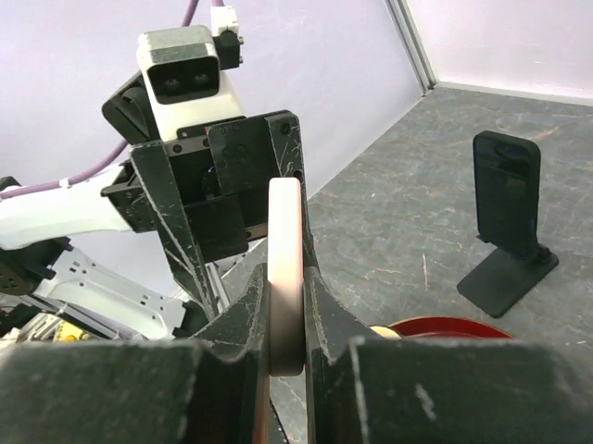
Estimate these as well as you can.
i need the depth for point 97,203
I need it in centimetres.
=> 36.6 centimetres, roughly.
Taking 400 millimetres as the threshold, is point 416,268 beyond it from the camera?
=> Yep.
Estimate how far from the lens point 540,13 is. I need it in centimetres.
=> Point 540,13 sits about 59.1 centimetres away.
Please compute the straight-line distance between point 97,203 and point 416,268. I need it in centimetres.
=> Approximately 45.3 centimetres.
